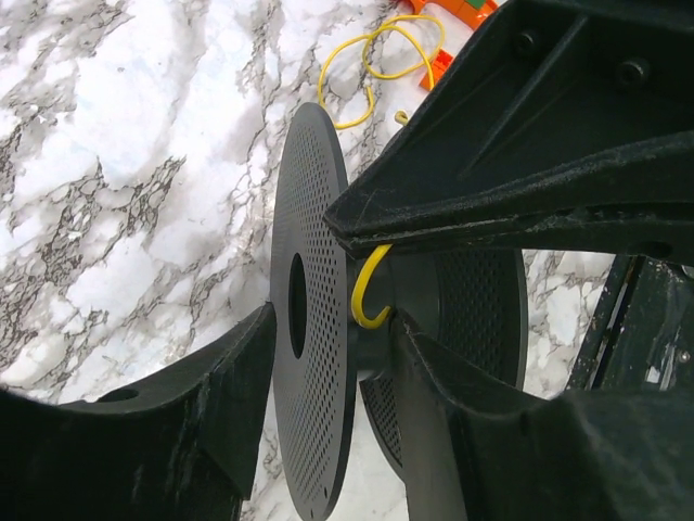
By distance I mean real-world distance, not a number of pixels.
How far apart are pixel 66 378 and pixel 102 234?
0.10 meters

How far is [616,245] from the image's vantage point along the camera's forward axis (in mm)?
105

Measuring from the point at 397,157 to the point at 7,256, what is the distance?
284 millimetres

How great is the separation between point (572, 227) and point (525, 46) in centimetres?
5.4

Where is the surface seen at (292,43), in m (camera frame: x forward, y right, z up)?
(0.363, -0.050, 0.190)

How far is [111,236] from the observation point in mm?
294

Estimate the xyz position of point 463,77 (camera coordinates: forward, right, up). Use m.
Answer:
(0.117, 0.031, 0.052)

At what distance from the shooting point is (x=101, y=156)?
0.988ft

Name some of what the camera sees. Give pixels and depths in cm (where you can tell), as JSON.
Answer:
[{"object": "yellow cable", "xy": [356, 293]}, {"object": "table", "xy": [130, 163], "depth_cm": 30.6}, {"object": "spool", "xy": [320, 413], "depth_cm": 15.9}]

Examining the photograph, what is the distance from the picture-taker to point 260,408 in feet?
0.41

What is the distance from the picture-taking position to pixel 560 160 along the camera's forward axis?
9.9cm

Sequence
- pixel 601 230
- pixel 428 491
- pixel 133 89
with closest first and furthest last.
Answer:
pixel 428 491
pixel 601 230
pixel 133 89

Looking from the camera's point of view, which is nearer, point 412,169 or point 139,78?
point 412,169

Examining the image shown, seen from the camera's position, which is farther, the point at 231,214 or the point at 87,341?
the point at 231,214

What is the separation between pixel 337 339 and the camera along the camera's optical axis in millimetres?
142

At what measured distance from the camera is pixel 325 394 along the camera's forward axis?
0.504ft

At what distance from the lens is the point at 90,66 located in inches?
12.21
